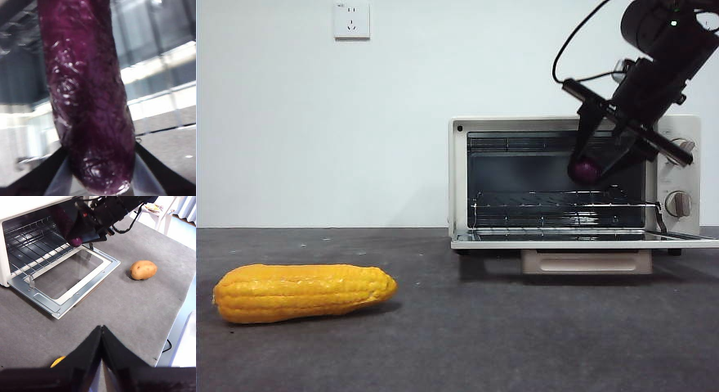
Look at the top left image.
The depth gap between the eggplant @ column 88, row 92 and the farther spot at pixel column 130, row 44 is 144 millimeters.
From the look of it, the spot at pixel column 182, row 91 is 214 millimeters from the camera.
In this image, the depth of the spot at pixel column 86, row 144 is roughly 97 millimeters.
